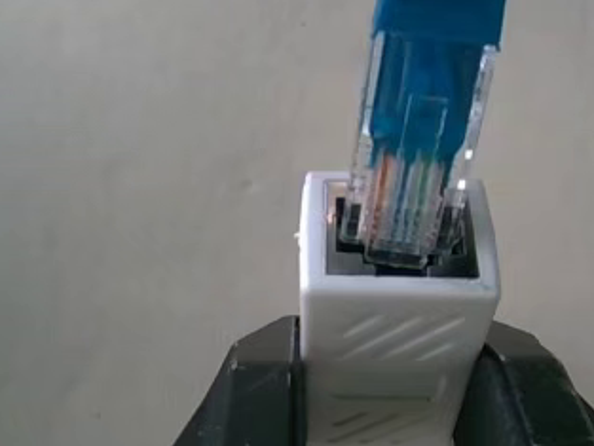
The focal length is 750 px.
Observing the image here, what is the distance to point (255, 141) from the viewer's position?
0.367 feet

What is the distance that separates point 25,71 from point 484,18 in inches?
2.83

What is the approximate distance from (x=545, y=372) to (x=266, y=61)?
0.211 feet

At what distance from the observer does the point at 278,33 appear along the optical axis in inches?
4.68

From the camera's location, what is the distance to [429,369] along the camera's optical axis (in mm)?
84

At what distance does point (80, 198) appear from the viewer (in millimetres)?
107

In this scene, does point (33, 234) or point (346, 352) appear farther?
point (33, 234)

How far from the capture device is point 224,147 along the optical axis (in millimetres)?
111

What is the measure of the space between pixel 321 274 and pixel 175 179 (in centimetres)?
3.8

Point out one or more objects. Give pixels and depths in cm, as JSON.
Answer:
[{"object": "white coupler", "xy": [393, 359], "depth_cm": 8.4}]

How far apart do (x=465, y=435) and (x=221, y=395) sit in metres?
0.03

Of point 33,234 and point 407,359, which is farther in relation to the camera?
point 33,234

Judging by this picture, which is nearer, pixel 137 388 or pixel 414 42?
pixel 414 42

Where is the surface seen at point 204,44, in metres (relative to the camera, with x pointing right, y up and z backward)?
(-0.014, 0.027, -0.118)

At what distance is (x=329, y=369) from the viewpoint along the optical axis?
0.281 ft

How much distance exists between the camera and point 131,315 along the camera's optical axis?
0.329 feet

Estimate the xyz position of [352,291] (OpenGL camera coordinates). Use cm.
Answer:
(0.6, -0.7, -7.8)

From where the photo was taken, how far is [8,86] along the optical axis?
114 mm
